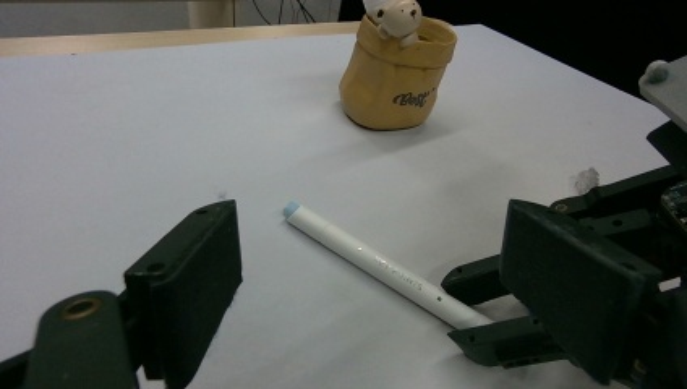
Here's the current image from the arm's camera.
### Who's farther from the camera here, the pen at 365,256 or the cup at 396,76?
The cup

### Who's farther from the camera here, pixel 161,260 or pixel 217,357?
Pixel 217,357

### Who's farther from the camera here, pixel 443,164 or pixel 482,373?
Pixel 443,164

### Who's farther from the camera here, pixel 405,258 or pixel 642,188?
Pixel 405,258

